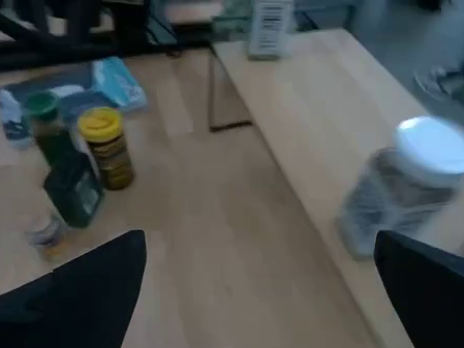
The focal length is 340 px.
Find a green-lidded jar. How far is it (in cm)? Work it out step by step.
Location: (51, 132)
Opposite edges: (32, 133), (63, 123)
Span in pixels = √((63 - 32)² + (133 - 123)²) = 33 px
True span ≈ 3.9 cm
Distance = focal length · true span / span in pixels = 340 · 3.9 / 33 = 40.2 cm
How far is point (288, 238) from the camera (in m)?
0.437
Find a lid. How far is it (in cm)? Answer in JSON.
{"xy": [438, 150], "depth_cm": 18.5}
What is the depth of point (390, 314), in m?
0.240
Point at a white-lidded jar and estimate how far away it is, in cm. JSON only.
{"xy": [408, 182], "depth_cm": 19.2}
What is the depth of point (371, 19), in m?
2.480
